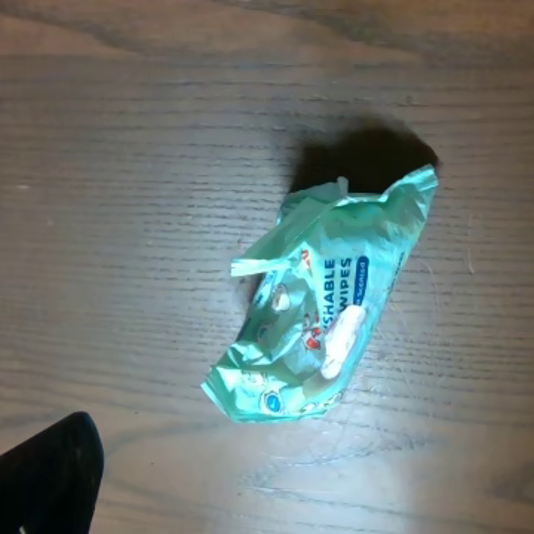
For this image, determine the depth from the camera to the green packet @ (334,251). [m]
0.155 m.
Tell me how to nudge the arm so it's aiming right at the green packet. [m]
Right by 0.002 m, up by 0.011 m.
